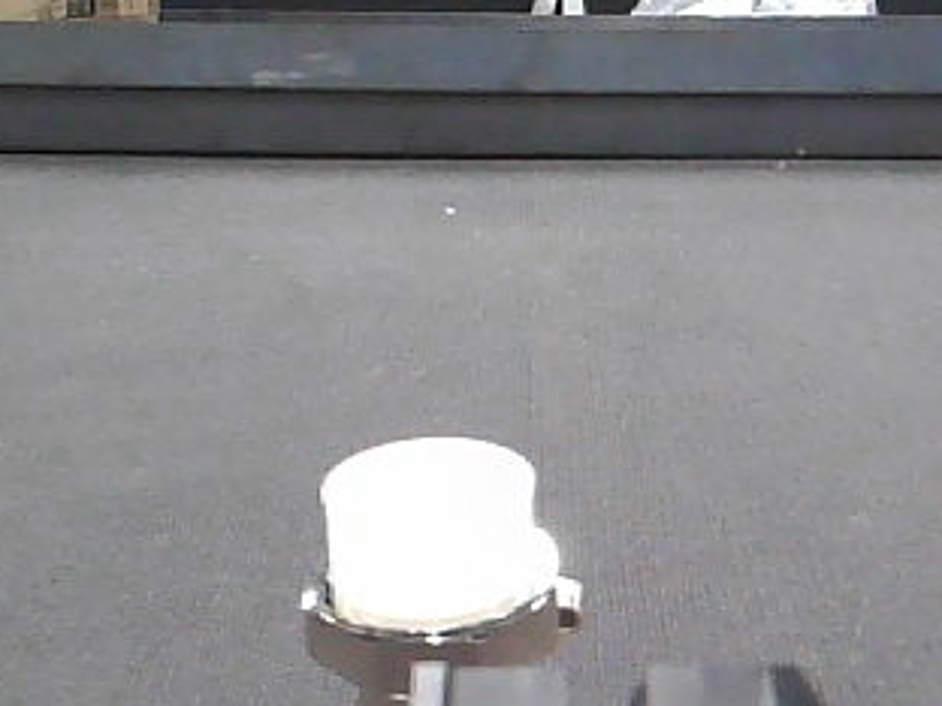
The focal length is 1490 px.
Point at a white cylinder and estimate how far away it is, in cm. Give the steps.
Position in the image: (436, 547)
Edge pixels: (328, 557), (531, 511)
Span in the image = √((531 - 328)² + (557 - 511)²) = 208 px
Actual span ≈ 3.8 cm
Depth = focal length · actual span / span in the image = 1490 · 3.8 / 208 = 27.2 cm
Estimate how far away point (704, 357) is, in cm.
60.2
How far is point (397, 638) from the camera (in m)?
0.267
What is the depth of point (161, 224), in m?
0.759
